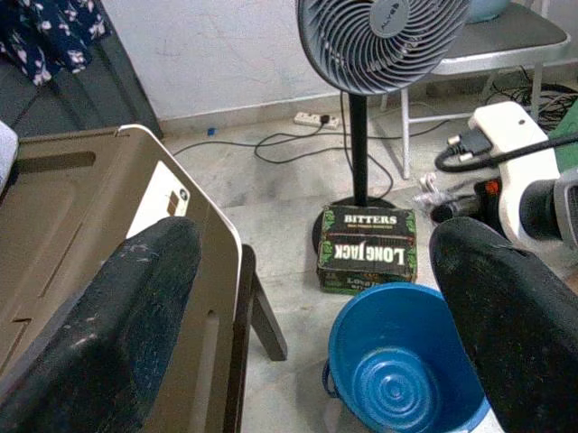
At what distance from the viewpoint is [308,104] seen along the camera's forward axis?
1422 millimetres

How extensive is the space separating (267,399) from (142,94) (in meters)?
1.123

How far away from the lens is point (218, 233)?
42.1 cm

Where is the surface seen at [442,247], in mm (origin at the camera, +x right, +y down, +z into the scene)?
(40, 8, 98)

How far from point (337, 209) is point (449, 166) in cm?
68.0

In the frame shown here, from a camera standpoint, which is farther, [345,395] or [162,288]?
[345,395]

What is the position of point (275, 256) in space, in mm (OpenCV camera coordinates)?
(-44, 111, 1070)

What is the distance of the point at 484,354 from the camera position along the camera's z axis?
7.7 centimetres

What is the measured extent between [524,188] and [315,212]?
90.0 cm

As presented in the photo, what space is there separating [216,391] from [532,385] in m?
0.325

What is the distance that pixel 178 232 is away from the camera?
88 millimetres

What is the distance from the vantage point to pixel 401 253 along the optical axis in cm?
87.0

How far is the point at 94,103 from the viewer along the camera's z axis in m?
1.058

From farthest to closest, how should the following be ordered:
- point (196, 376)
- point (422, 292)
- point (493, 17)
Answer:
point (493, 17) → point (422, 292) → point (196, 376)

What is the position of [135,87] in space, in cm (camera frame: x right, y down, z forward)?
(-55.4, -46.5, 130.1)

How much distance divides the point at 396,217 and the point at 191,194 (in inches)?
25.58

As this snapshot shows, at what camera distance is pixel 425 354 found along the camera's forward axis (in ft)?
2.656

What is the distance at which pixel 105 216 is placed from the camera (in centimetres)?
27.0

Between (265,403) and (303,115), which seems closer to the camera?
(265,403)

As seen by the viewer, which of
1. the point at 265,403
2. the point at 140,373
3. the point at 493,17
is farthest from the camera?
the point at 493,17

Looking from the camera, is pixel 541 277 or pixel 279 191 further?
pixel 279 191

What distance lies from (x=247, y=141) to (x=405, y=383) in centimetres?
98.6

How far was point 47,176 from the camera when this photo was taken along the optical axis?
0.329 metres
